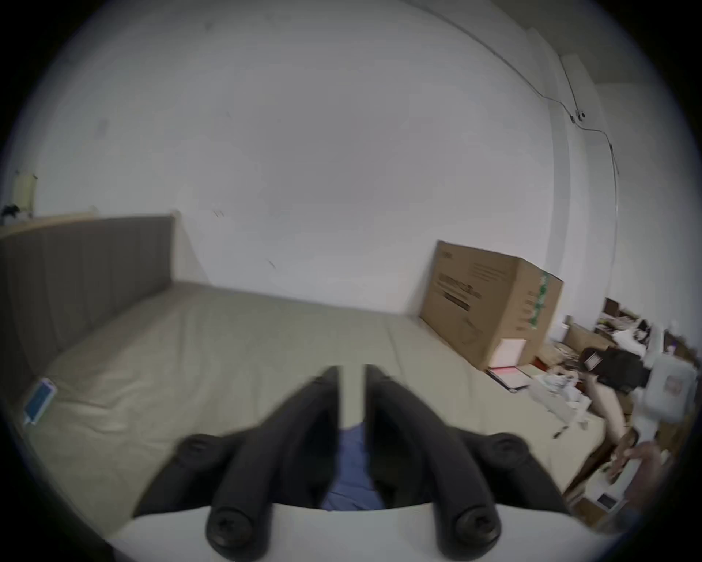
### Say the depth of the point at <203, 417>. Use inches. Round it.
12 inches

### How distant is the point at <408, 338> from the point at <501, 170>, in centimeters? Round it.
142 centimeters

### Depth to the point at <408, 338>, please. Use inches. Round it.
36 inches

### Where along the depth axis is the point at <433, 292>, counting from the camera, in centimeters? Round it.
120 centimeters

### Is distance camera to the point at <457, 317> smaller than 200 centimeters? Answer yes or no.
Yes

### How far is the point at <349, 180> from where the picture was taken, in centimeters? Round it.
100 centimeters

